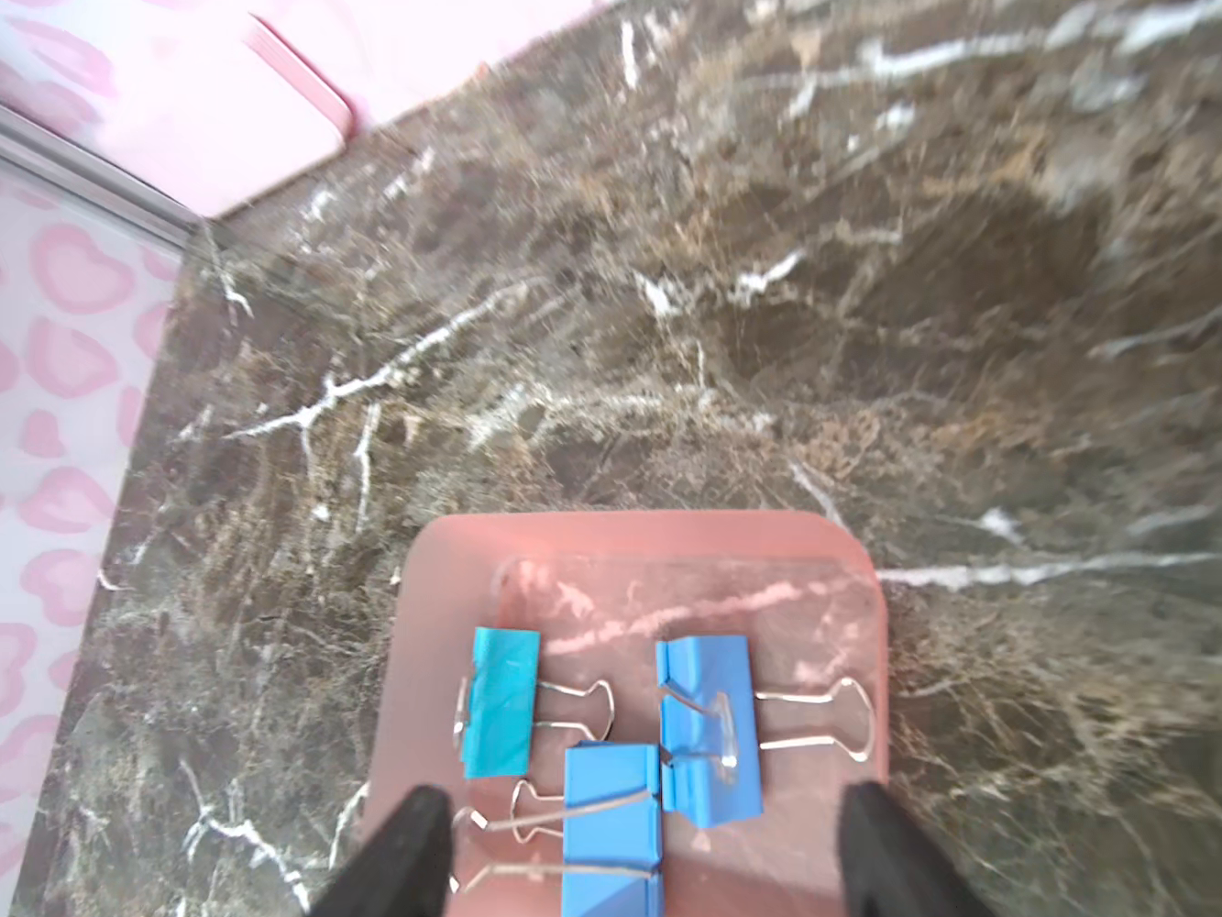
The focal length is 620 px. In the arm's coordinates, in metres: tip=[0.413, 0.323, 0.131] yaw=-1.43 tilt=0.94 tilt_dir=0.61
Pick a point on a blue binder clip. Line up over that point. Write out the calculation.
Blue binder clip: at (713, 745)
Going straight down, the gripper lands at: (839, 767)
Offset right in the picture: about -0.034 m
Offset up in the picture: about 0.005 m
Picture right, in the arm's axes = (cos(yaw), sin(yaw)) = (cos(-1.43), sin(-1.43)) = (0.140, -0.990)
Picture up, in the arm's axes = (-sin(yaw), cos(yaw)) = (0.990, 0.140)
Move = offset right * picture right + offset up * picture up = -0.034 * (0.140, -0.990) + 0.005 * (0.990, 0.140) = (0.000, 0.034) m
New position = tip + move = (0.413, 0.323) + (0.000, 0.034) = (0.413, 0.357) m
Length of the move = sqrt(0.000^2 + 0.034^2) = 0.034 m
Lined up before the move (within 0.02 m)? 0.034 >= 0.02, so no
